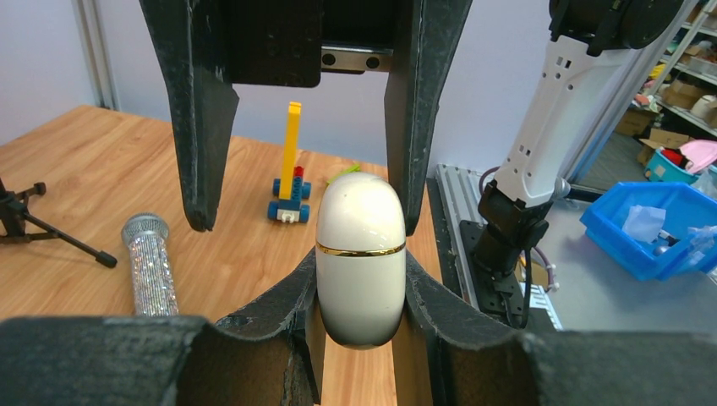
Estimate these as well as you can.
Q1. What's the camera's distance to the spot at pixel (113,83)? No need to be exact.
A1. 0.76 m

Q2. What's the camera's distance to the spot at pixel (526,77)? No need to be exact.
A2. 0.71 m

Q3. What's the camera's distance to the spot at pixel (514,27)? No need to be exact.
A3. 0.66 m

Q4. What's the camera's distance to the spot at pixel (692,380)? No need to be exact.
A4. 0.03 m

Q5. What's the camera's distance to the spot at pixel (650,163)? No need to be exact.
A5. 3.30 m

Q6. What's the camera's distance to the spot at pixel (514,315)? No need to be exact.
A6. 0.50 m

